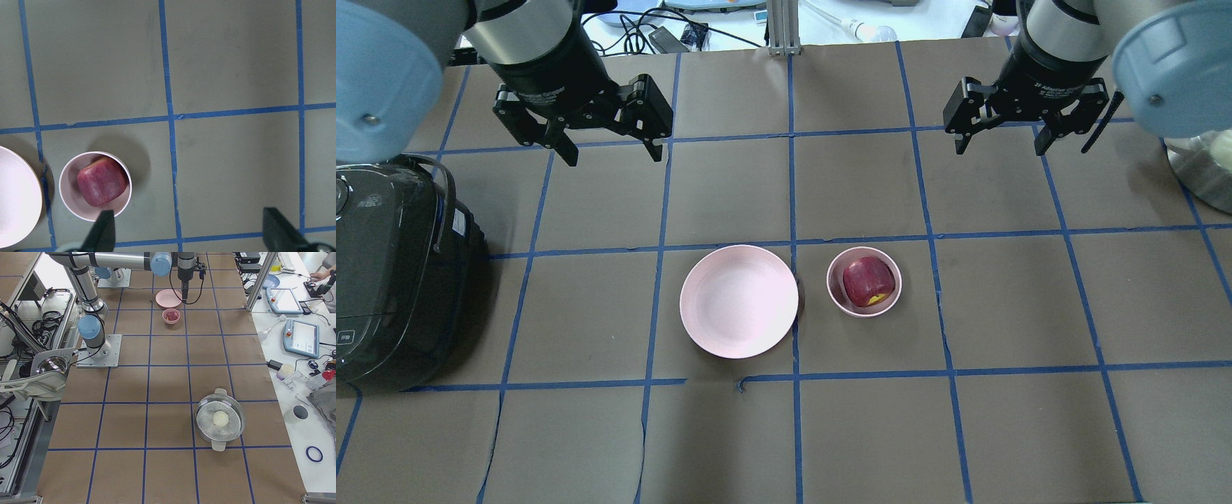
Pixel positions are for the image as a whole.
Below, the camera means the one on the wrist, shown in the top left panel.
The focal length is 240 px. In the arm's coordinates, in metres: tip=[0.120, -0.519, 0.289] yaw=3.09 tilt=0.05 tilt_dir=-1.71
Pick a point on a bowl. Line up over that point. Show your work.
Bowl: at (67, 195)
Going straight down, the gripper lands at: (176, 150)
Offset right in the image ≈ -0.185 m
Offset up in the image ≈ -0.065 m
Image right, in the arm's axes = (cos(yaw), sin(yaw)) = (cos(3.09), sin(3.09)) = (-0.999, 0.052)
Image up, in the arm's axes = (-sin(yaw), cos(yaw)) = (-0.052, -0.999)
Move = offset right × image right + offset up × image up = -0.185 × (-0.999, 0.052) + (-0.065) × (-0.052, -0.999) = (0.188, 0.055) m
Goal = tip + move = (0.120, -0.519) + (0.188, 0.055) = (0.308, -0.464) m
Distance to move = √(0.188² + 0.055²) = 0.196 m
Lined up before the move (within 0.02 m)? 0.196 ≥ 0.02, so no
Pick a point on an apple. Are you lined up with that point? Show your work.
Apple: at (103, 182)
Going straight down, the gripper lands at: (176, 150)
Offset right in the image ≈ -0.117 m
Offset up in the image ≈ -0.038 m
Image right, in the arm's axes = (cos(yaw), sin(yaw)) = (cos(3.09), sin(3.09)) = (-0.999, 0.052)
Image up, in the arm's axes = (-sin(yaw), cos(yaw)) = (-0.052, -0.999)
Move = offset right × image right + offset up × image up = -0.117 × (-0.999, 0.052) + (-0.038) × (-0.052, -0.999) = (0.119, 0.032) m
Goal = tip + move = (0.120, -0.519) + (0.119, 0.032) = (0.239, -0.487) m
Distance to move = √(0.119² + 0.032²) = 0.123 m
Lined up (within 0.02 m)? 0.123 ≥ 0.02, so no
